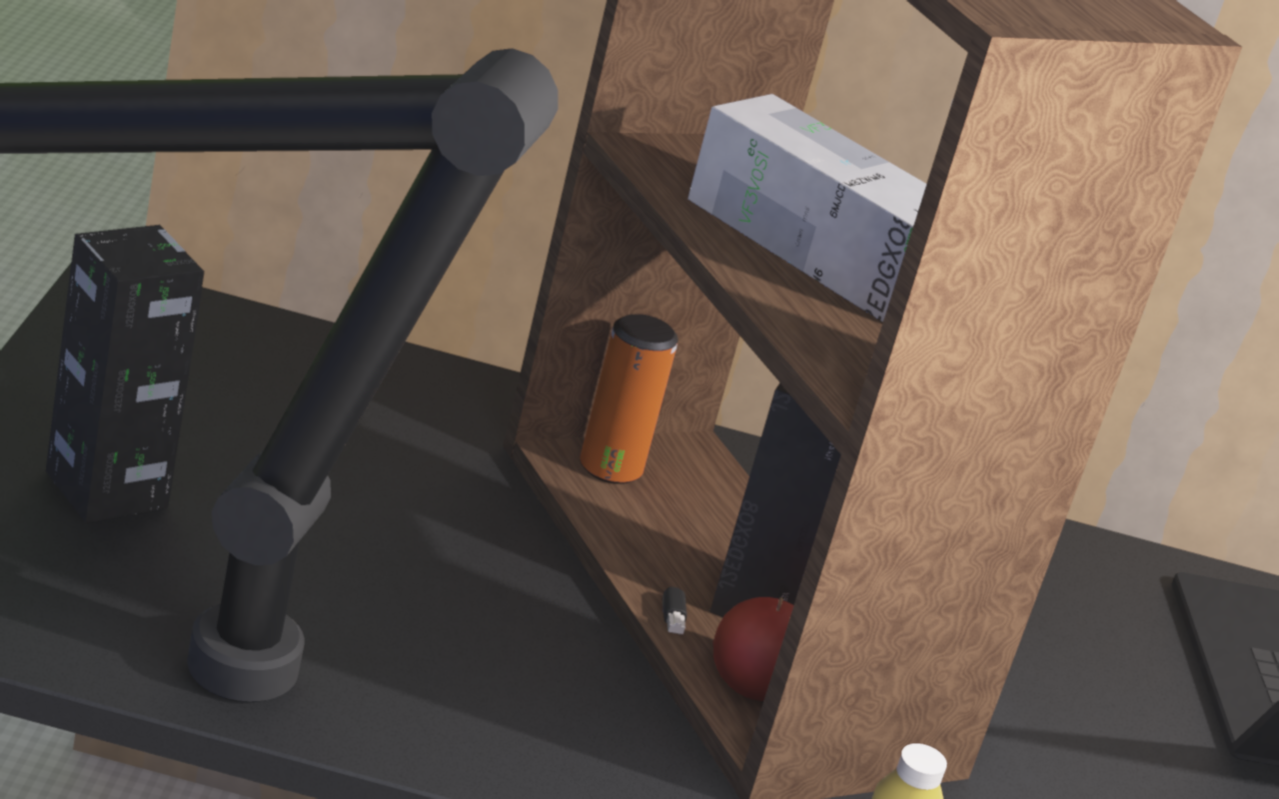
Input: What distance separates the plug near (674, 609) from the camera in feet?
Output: 6.0 feet
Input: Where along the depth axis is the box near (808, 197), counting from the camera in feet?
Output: 5.6 feet
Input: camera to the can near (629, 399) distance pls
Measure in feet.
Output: 6.3 feet
